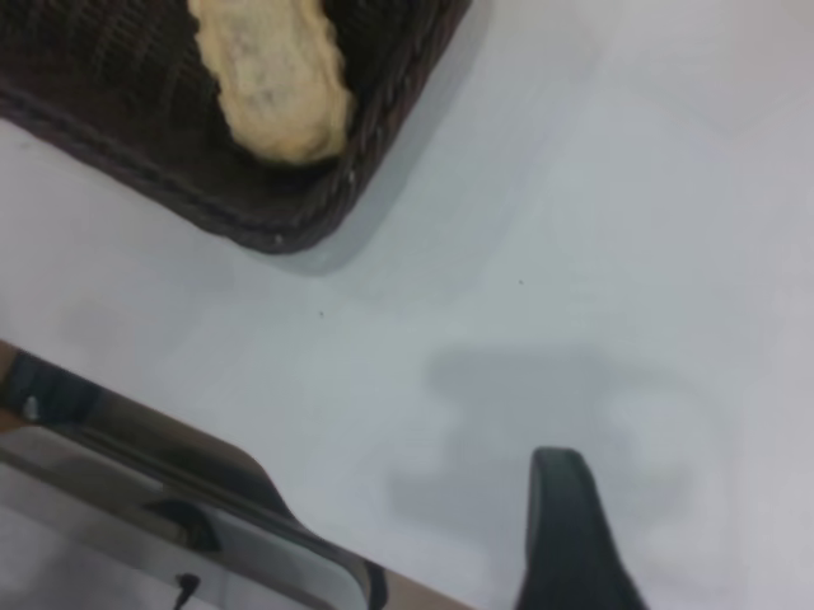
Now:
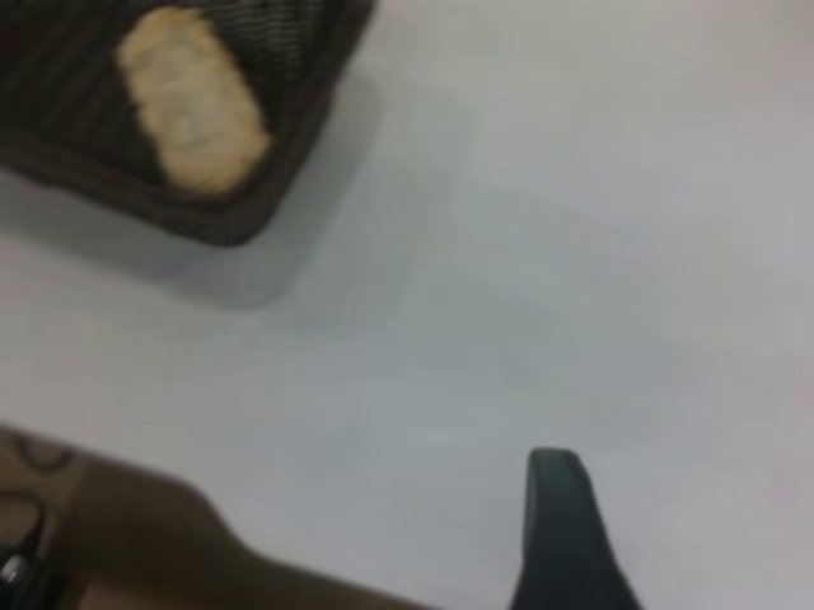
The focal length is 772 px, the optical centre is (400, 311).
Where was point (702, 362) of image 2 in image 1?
[801, 394]
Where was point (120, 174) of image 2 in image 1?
[176, 174]
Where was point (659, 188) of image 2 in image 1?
[809, 169]
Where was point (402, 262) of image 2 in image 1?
[488, 235]
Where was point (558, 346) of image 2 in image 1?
[647, 357]
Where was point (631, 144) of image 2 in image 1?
[790, 102]
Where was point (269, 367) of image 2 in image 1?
[333, 345]
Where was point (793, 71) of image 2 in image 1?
out of view
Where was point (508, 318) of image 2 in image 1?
[596, 317]
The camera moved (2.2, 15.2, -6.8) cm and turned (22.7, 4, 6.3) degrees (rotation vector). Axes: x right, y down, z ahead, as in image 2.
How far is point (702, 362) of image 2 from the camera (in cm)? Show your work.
Match in image 1: (801, 394)
Lens distortion: small
Corrected for the turn = (801, 394) rotated by (-22.7, -4, -6.3) degrees = (802, 677)
Disparity in y = 677 - 362 = 315 px
Pixels from centre = 677 - 311 = 366 px
Depth = (focal length × move down - pixels from centre × move ahead) / disparity = (772 × 15.2 - 366 × (-6.8)) / 315 = (11734.4 - (-2488.8)) / 315 = 14223.2 / 315 = 45.2 cm
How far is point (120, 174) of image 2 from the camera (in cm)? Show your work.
Match in image 1: (176, 174)
Lens distortion: small
Corrected for the turn = (176, 174) rotated by (-22.7, -4, -6.3) degrees = (115, 514)
Disparity in y = 514 - 174 = 340 px
Pixels from centre = 514 - 311 = 203 px
Depth = (focal length × move down - pixels from centre × move ahead) / disparity = (772 × 15.2 - 203 × (-6.8)) / 340 = (11734.4 - (-1380.4)) / 340 = 13114.8 / 340 = 38.6 cm
